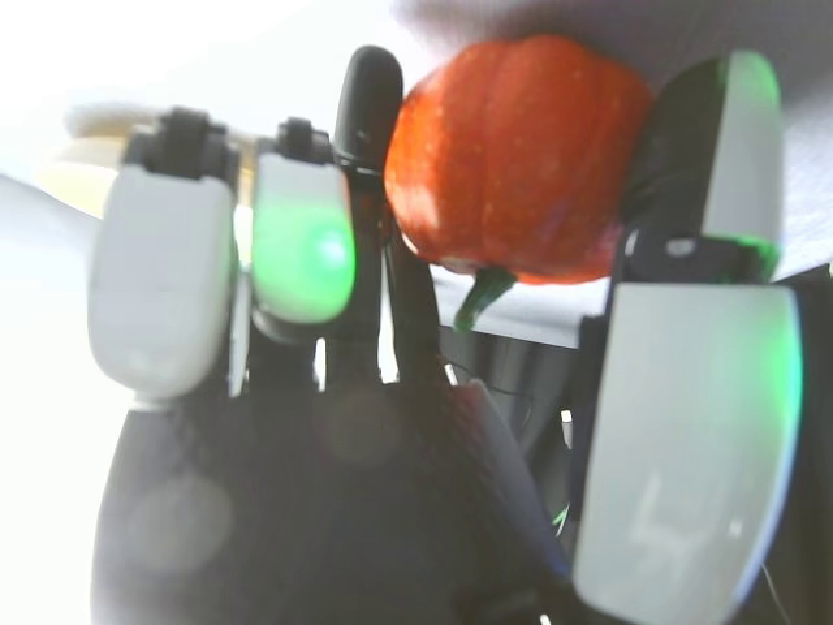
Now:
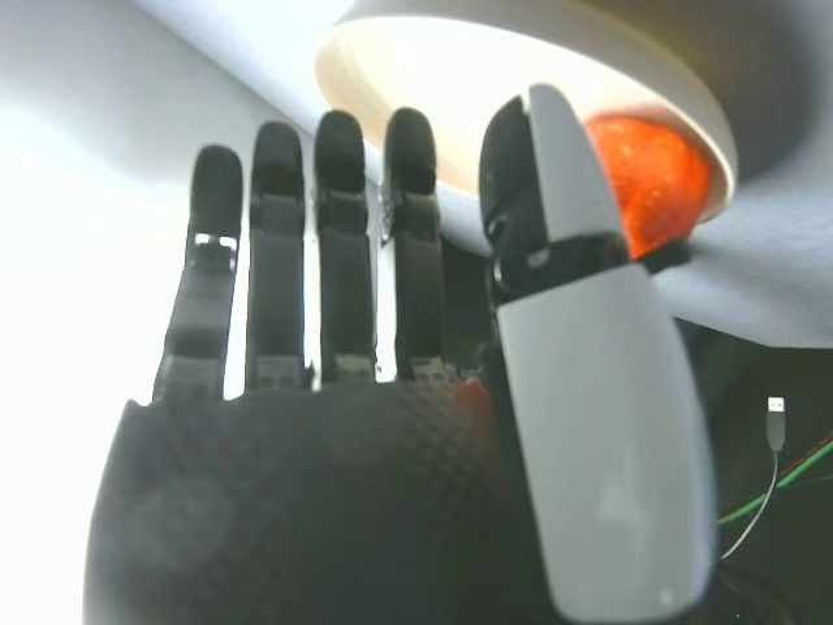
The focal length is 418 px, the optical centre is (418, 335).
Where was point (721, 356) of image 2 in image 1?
[549, 355]
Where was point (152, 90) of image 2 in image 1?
out of view
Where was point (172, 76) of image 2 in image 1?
out of view
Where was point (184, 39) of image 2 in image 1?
out of view
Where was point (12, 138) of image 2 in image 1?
out of view
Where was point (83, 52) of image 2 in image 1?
out of view
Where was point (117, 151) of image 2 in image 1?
out of view
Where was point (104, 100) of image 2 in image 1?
out of view
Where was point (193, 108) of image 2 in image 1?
out of view
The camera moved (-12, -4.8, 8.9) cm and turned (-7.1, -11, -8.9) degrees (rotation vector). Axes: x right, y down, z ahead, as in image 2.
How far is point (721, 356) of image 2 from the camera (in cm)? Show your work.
In image 1: (549, 355)
Lens distortion: too large to triangulate
Depth by eye ≈ 79.5 cm
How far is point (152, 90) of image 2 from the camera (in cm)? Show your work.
In image 1: out of view, so can't triangulate
Depth by eye ≈ 23.7 cm
